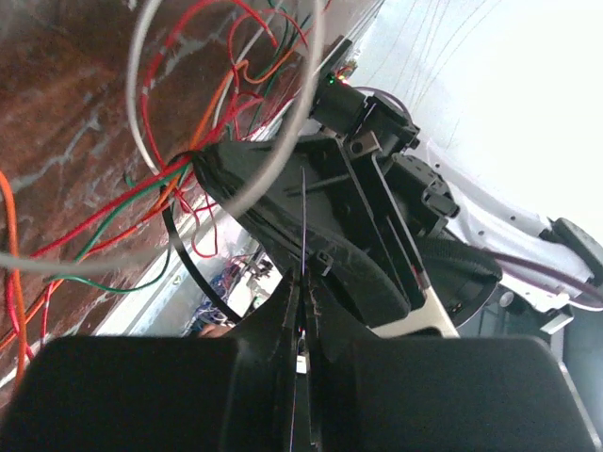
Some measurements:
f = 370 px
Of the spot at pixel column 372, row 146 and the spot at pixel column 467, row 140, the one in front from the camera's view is the spot at pixel column 372, row 146.
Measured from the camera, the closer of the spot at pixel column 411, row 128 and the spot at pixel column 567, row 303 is the spot at pixel column 567, row 303.
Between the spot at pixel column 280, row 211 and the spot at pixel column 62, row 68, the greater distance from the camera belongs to the spot at pixel column 280, row 211.
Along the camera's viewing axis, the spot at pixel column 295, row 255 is 6.6 in out.
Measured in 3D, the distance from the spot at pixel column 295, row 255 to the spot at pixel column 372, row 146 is 2.9 in.
